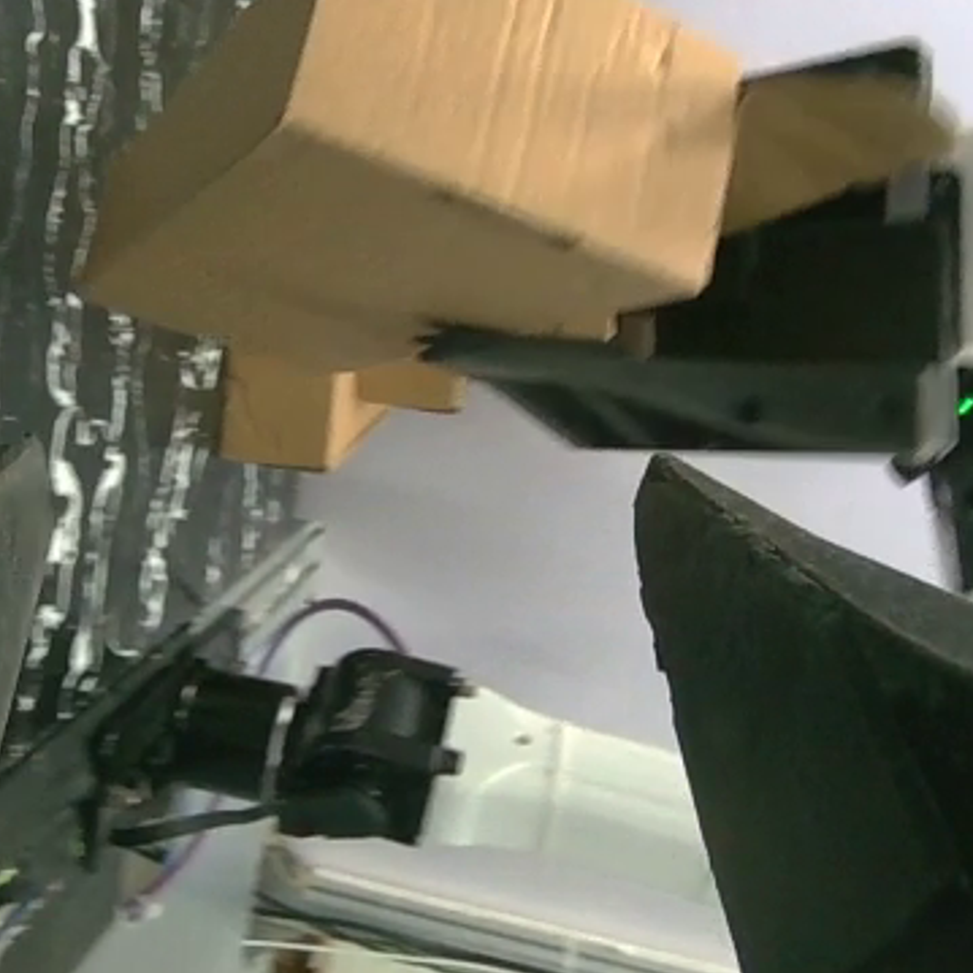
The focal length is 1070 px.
[request] what's the forward distance to the cardboard at column 443, row 128 from the fingertips along the gripper's axis
1) 3.7 centimetres 2) 6.4 centimetres
[reply] 2)
[request] Is it a move to the right to line the TCP up with the cardboard at column 443, row 128?
1) No 2) Yes
[reply] 2)
